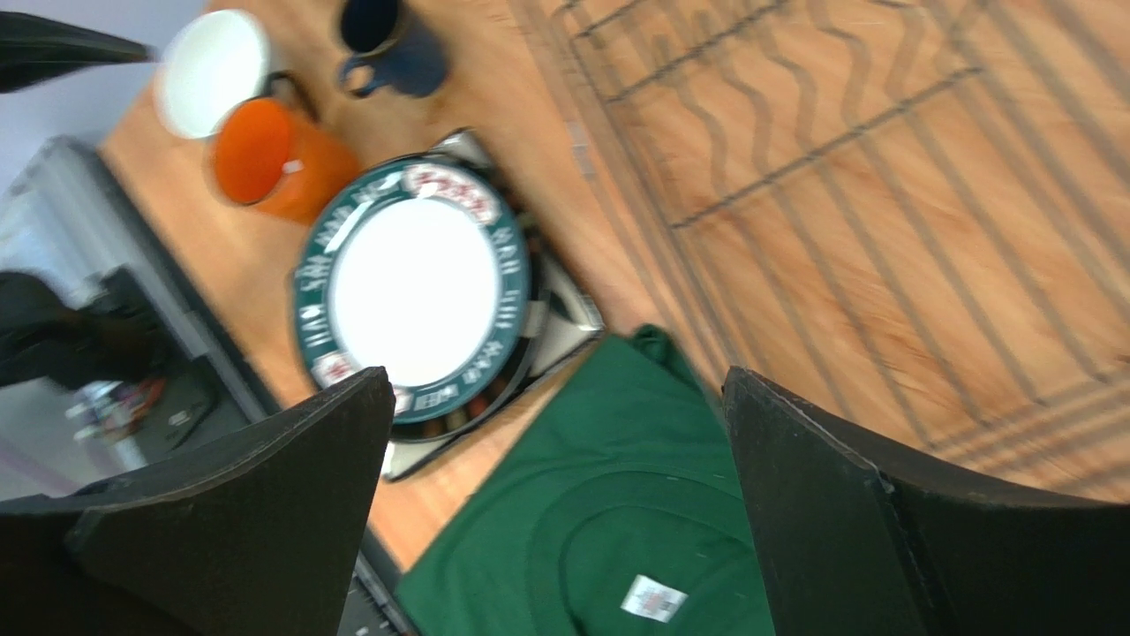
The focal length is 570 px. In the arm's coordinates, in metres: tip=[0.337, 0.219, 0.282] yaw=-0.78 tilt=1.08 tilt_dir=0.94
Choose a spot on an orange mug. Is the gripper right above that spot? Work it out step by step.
Orange mug: pixel (284, 164)
Spot straight below the gripper: (662, 404)
Error right in the image ~ -0.285 m
Error up in the image ~ 0.192 m
Image right, in the arm's axes = (cos(yaw), sin(yaw)) = (cos(-0.78), sin(-0.78)) = (0.711, -0.703)
Image up, in the arm's axes = (-sin(yaw), cos(yaw)) = (0.703, 0.711)
Move = error right * image right + error up * image up = -0.285 * (0.711, -0.703) + 0.192 * (0.703, 0.711) = (-0.068, 0.337) m
Target = tip + move = (0.337, 0.219) + (-0.068, 0.337) = (0.269, 0.556) m
Length of the move = sqrt((-0.068)**2 + 0.337**2) = 0.344 m
Lined up (within 0.02 m)? 0.344 >= 0.02, so no
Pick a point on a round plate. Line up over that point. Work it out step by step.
Round plate: pixel (413, 268)
Spot straight below the gripper: (662, 404)
Error right in the image ~ -0.190 m
Error up in the image ~ 0.109 m
Image right, in the arm's axes = (cos(yaw), sin(yaw)) = (cos(-0.78), sin(-0.78)) = (0.711, -0.703)
Image up, in the arm's axes = (-sin(yaw), cos(yaw)) = (0.703, 0.711)
Move = error right * image right + error up * image up = -0.190 * (0.711, -0.703) + 0.109 * (0.703, 0.711) = (-0.058, 0.211) m
Target = tip + move = (0.337, 0.219) + (-0.058, 0.211) = (0.279, 0.430) m
Length of the move = sqrt((-0.058)**2 + 0.211**2) = 0.219 m
Already lined up (within 0.02 m)? 0.219 >= 0.02, so no
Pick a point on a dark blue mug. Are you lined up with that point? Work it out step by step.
Dark blue mug: pixel (394, 45)
Spot straight below the gripper: (662, 404)
Error right in the image ~ -0.182 m
Error up in the image ~ 0.268 m
Image right, in the arm's axes = (cos(yaw), sin(yaw)) = (cos(-0.78), sin(-0.78)) = (0.711, -0.703)
Image up, in the arm's axes = (-sin(yaw), cos(yaw)) = (0.703, 0.711)
Move = error right * image right + error up * image up = -0.182 * (0.711, -0.703) + 0.268 * (0.703, 0.711) = (0.059, 0.318) m
Target = tip + move = (0.337, 0.219) + (0.059, 0.318) = (0.396, 0.537) m
Length of the move = sqrt(0.059**2 + 0.318**2) = 0.323 m
Lined up (within 0.02 m)? 0.323 >= 0.02, so no
